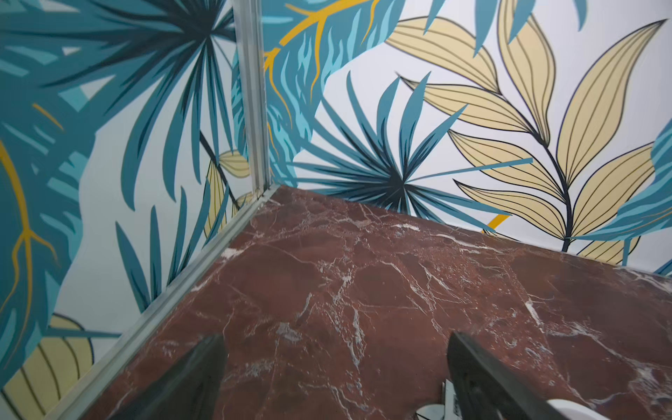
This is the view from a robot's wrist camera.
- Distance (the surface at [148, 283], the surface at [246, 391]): 207 mm.
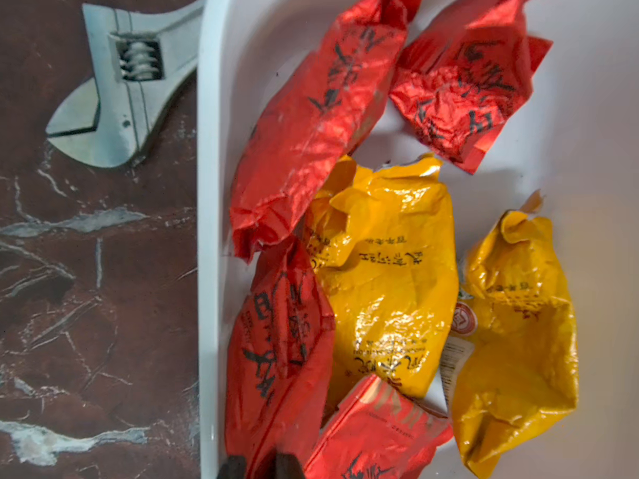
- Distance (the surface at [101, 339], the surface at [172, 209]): 69 mm.
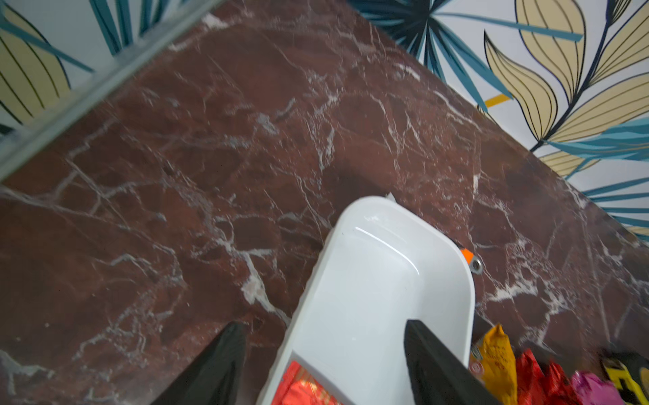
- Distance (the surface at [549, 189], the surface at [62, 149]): 733 mm.
